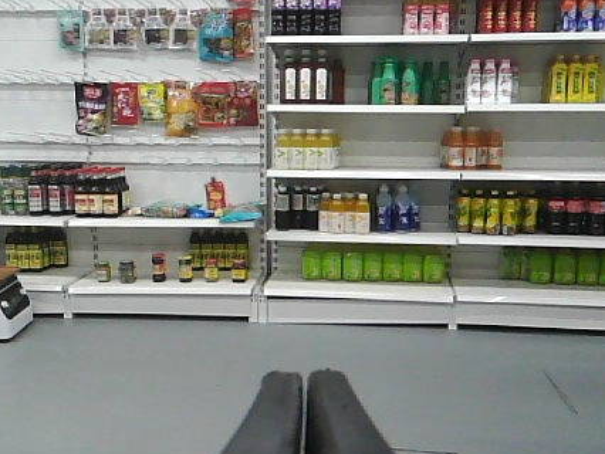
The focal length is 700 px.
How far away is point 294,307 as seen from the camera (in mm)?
3210

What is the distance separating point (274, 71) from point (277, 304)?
1.12m

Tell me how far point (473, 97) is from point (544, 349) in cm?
112.8

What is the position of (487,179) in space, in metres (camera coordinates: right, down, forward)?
(0.821, -0.210, 3.133)

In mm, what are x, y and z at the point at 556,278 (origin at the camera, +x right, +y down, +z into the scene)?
(1188, 245, 3303)

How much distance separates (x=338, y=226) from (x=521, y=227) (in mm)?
842

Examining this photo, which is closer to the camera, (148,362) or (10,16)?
(148,362)

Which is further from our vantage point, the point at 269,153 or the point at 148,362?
the point at 269,153

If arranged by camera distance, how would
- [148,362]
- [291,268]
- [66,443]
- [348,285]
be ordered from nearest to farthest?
[66,443] → [148,362] → [348,285] → [291,268]

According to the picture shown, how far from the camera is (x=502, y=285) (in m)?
3.31

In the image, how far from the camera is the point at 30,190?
11.112ft

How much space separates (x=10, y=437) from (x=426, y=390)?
137.5cm

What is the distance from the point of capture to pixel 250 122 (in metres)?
3.44

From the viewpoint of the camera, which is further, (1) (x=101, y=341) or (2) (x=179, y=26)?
(2) (x=179, y=26)

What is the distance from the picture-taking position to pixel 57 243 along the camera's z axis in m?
3.59

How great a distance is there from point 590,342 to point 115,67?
8.333 feet

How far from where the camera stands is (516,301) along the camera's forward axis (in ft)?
10.19

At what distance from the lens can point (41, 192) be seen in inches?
133.47

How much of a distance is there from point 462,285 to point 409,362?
0.71m

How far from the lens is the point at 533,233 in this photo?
10.598ft

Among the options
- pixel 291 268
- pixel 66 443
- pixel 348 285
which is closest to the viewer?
pixel 66 443

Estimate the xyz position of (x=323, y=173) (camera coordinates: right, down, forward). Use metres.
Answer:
(0.090, -0.238, 3.159)

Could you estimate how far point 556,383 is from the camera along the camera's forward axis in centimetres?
256.9
